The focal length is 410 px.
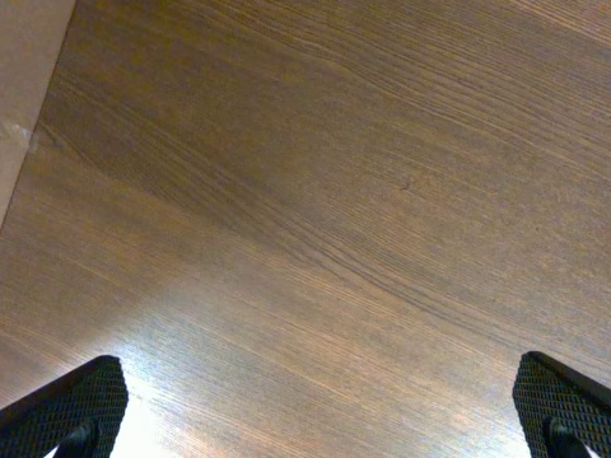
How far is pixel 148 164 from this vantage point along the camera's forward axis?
40.3 centimetres

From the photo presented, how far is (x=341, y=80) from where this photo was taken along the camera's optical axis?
36.7cm

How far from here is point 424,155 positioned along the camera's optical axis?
36.0cm

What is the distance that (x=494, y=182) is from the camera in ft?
1.154

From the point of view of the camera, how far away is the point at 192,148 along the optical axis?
0.394m

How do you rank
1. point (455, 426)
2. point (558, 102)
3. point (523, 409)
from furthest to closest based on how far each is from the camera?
point (455, 426) > point (558, 102) > point (523, 409)

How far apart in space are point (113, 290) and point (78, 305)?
1.72 inches

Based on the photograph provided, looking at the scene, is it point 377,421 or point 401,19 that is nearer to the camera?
point 401,19

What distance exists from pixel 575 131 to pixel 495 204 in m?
0.089

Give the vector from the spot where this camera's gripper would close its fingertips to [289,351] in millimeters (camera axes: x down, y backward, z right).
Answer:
(83, -298, -18)

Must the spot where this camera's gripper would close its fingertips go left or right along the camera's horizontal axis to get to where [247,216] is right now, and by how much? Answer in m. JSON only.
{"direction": "left", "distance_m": 0.057}

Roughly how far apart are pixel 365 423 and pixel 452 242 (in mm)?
188

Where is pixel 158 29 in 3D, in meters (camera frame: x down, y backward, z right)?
(-0.187, -0.392, -0.138)

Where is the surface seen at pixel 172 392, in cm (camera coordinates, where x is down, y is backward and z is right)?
(16.3, -41.6, -13.2)

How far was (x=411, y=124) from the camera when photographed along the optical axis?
360mm

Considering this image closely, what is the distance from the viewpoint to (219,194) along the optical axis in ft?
1.290

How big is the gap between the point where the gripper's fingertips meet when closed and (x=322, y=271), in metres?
0.288

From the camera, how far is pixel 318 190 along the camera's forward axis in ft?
1.240

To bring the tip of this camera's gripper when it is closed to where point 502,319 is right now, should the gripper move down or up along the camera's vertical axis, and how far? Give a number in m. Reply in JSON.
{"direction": "down", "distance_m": 0.047}

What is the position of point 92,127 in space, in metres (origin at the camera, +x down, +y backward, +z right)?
(-0.099, -0.410, -0.207)

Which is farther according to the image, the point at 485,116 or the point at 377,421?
the point at 377,421

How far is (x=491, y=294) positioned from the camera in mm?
359

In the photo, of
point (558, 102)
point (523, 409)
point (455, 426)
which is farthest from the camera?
point (455, 426)

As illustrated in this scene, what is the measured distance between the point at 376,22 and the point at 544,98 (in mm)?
158

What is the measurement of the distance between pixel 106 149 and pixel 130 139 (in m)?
0.027

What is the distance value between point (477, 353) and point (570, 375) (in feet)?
1.043

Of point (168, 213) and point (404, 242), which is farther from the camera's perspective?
point (168, 213)
